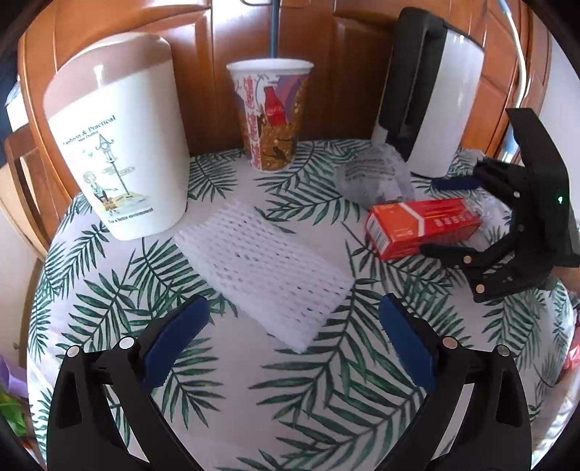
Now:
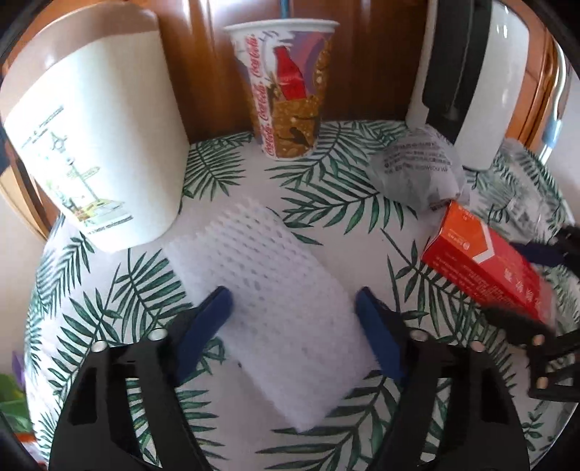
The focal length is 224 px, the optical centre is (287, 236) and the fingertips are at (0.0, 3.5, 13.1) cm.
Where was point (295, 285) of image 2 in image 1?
[276, 261]
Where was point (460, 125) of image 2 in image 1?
[413, 143]
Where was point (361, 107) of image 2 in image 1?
[335, 128]
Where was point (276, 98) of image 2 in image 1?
[263, 124]
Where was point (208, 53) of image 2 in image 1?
[210, 82]
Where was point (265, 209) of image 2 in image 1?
[253, 209]
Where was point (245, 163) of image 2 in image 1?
[237, 174]
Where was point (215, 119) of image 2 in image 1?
[210, 135]
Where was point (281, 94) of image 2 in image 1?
[268, 122]
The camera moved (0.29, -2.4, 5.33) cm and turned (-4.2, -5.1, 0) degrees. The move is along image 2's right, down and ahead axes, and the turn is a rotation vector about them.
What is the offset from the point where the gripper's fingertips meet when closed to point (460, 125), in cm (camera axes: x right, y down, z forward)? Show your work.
In image 1: (413, 143)
Lens distortion: too large to triangulate
Depth by eye: about 16.2 cm
Right of the camera: about 18.4 cm
Down from the camera: about -11.8 cm
Offset = (right, down, depth) - fingertips = (18.4, -11.8, 16.2) - (0.0, 3.5, 13.1) = (18.4, -15.3, 3.1) cm
Would closing now pinch that exact spot? no
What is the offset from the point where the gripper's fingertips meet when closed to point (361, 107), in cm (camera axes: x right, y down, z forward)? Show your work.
In image 1: (335, 128)
Lens distortion: too large to triangulate
Depth by eye: about 24.8 cm
Right of the camera: about 9.8 cm
Down from the camera: about -17.0 cm
Offset = (right, down, depth) - fingertips = (9.8, -17.0, 24.8) - (0.0, 3.5, 13.1) = (9.8, -20.5, 11.7) cm
Would closing now pinch that exact spot? no
